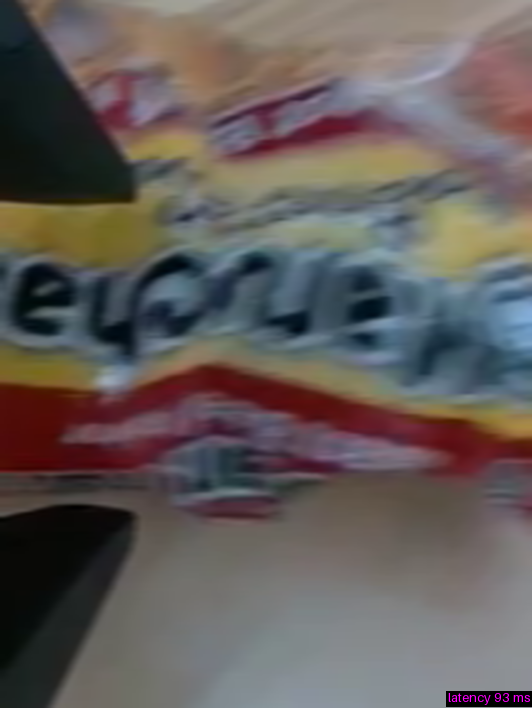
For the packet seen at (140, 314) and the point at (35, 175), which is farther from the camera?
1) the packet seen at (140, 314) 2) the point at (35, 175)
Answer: 1)
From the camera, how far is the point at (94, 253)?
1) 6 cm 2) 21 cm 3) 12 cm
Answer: 3)
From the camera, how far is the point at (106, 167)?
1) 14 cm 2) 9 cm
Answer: 2)
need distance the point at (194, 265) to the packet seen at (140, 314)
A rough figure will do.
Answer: 1 cm.
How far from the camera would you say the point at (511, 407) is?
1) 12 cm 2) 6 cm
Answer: 1)
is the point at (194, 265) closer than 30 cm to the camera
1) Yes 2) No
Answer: 1)
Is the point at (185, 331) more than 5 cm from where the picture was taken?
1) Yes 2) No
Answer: 1)
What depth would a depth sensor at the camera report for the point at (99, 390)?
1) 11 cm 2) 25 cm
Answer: 1)
